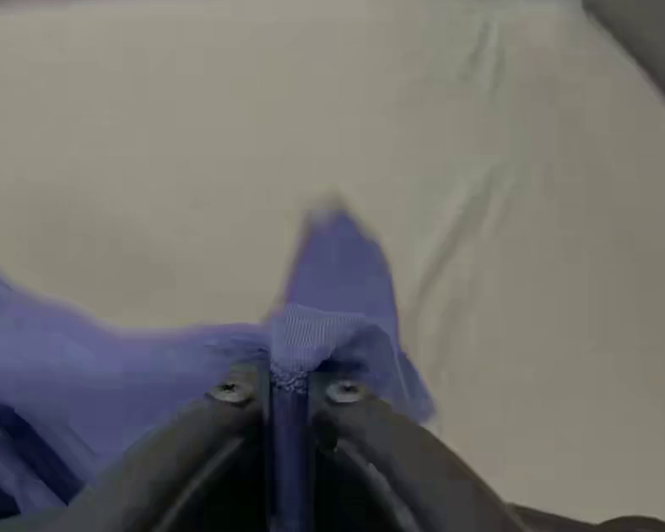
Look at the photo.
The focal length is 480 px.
<question>From where this photo was taken, how far away is the spot at (433, 221)? [millimeters] A rough figure will do. Return JSON.</question>
<answer>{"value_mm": 550}</answer>
<question>From where this photo was taken, how far away is the spot at (271, 78)? [millimeters] A rough figure will do. Return JSON.</question>
<answer>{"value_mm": 774}</answer>
<question>From where this photo was taken, how far away is the spot at (527, 120)? [millimeters] A rough figure will do. Return JSON.</question>
<answer>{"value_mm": 680}</answer>
<question>From where this photo was taken, how far away is the spot at (312, 2)? [millimeters] A rough figure will do. Return JSON.</question>
<answer>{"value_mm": 1018}</answer>
<question>From where this photo was taken, how far away is the spot at (532, 101)? [millimeters] A rough figure will do. Return JSON.</question>
<answer>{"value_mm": 719}</answer>
<question>From where this photo was taken, how far away is the spot at (379, 124)? [millimeters] A rough figure will do. Return JSON.</question>
<answer>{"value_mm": 677}</answer>
<question>Let me know the depth of the spot at (67, 40). [millimeters] A rough figure will do. Return JSON.</question>
<answer>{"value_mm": 935}</answer>
